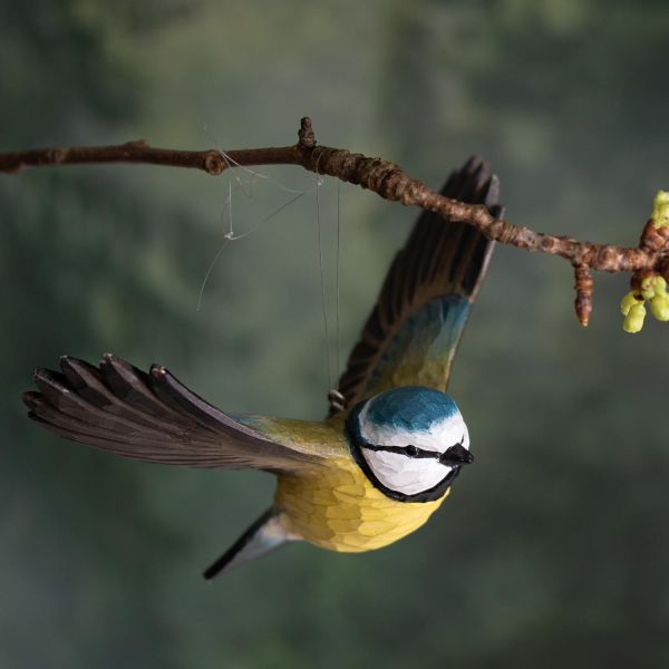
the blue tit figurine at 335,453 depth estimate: 0.408 metres.
